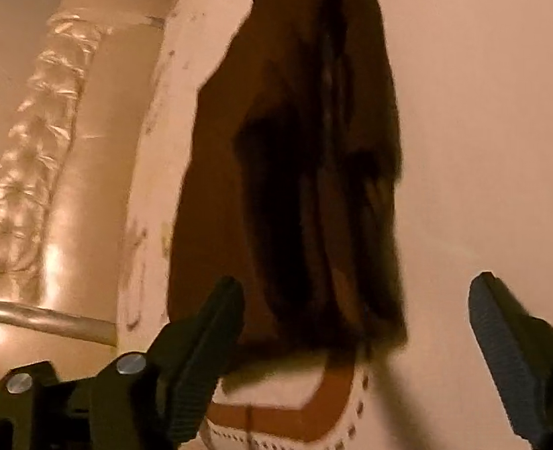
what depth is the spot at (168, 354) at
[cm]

8.6 cm

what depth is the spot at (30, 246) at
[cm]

113.3 cm

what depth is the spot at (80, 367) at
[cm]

101.6 cm

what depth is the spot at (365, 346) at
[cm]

14.7 cm

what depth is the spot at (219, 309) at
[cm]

10.2 cm

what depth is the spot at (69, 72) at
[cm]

140.3 cm

